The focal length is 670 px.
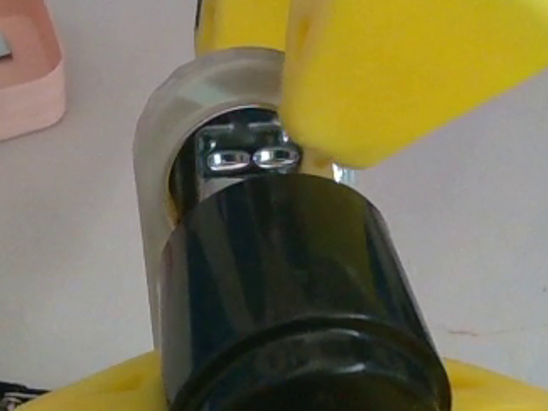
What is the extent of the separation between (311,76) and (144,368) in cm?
4.4

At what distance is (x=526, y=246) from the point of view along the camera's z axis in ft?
1.188

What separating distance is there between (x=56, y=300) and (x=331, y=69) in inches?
10.95

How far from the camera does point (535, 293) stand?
1.129ft

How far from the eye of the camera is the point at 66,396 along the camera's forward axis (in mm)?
81

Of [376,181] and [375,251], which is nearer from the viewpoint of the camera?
[375,251]

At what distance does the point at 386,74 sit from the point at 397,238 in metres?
0.284

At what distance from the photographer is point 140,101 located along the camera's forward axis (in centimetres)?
41.4

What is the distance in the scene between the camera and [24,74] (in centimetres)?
42.0

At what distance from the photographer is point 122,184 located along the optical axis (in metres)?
0.375

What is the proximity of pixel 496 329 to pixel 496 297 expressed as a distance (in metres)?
0.018

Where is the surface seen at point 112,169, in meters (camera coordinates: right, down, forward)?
(-0.092, -0.021, 0.381)

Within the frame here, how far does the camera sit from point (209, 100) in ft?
0.324

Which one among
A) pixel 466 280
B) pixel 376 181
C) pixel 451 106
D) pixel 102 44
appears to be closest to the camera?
pixel 451 106

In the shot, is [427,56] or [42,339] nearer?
[427,56]

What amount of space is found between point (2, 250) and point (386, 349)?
321 millimetres

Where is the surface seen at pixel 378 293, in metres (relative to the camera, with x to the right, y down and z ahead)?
(0.010, 0.009, 0.066)

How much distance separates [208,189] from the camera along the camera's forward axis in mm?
95

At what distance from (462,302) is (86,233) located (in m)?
0.198

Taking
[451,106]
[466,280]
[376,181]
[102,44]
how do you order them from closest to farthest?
[451,106] < [466,280] < [376,181] < [102,44]

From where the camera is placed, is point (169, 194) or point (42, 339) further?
point (42, 339)

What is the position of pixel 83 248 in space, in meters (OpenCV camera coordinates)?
(-0.098, 0.022, 0.348)

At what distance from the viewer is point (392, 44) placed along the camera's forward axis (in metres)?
0.080
